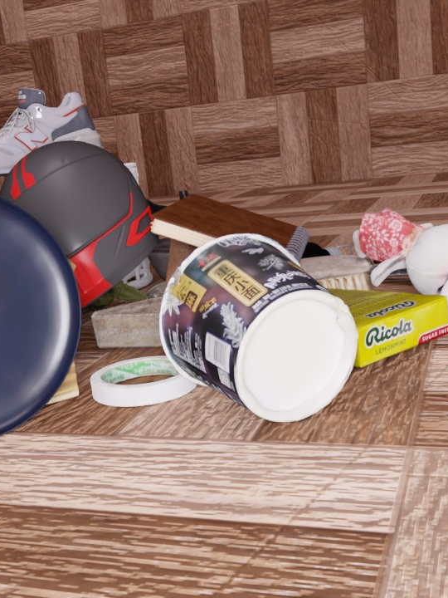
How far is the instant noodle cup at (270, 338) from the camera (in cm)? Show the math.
Opposite edges: (169, 278), (349, 376)
Real size ≈ 16.1 cm
Size in the image = sqrt((349 - 169)^2 + (376 - 278)^2) = 205 px
Focal length ≈ 760 px
Depth = focal length * real size / size in the image = 760 * 16.1 / 205 = 59.7 cm
